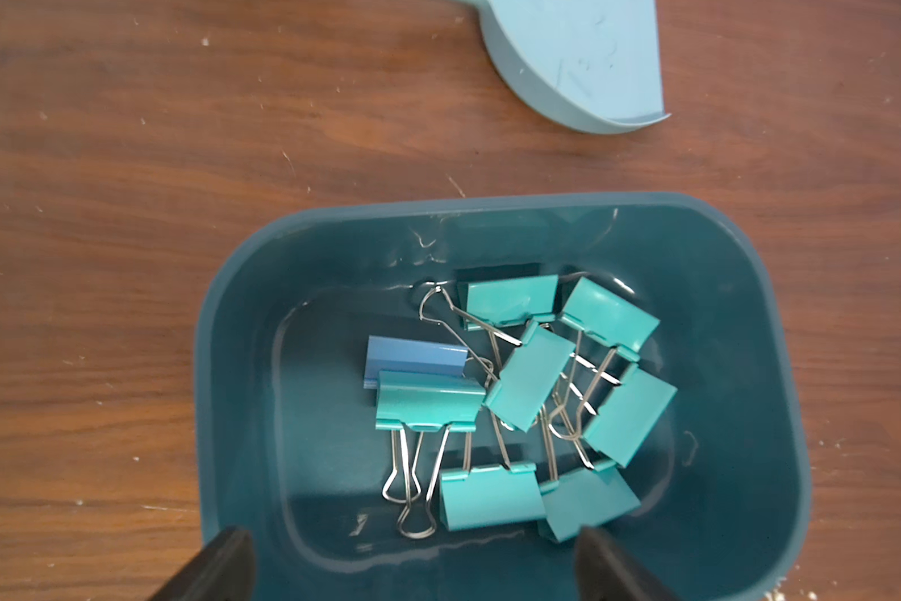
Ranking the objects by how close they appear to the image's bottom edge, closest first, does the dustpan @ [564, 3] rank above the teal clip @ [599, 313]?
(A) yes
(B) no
(B)
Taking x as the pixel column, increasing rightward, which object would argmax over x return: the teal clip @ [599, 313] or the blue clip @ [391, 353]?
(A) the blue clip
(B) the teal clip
(B)
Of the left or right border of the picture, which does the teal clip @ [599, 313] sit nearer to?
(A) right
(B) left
(A)
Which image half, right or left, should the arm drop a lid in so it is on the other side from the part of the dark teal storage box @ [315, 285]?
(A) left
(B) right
(B)
